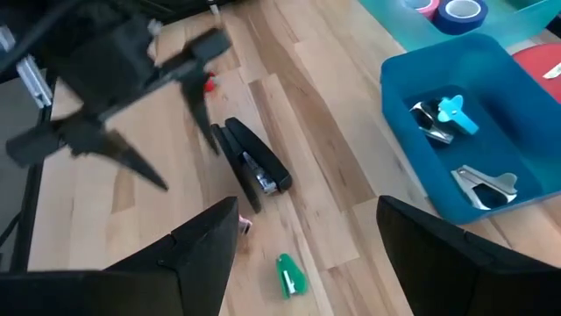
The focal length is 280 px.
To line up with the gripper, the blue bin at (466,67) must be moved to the left in this image.
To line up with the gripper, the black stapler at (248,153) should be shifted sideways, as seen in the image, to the right.
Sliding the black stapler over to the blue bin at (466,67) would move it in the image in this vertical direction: up.
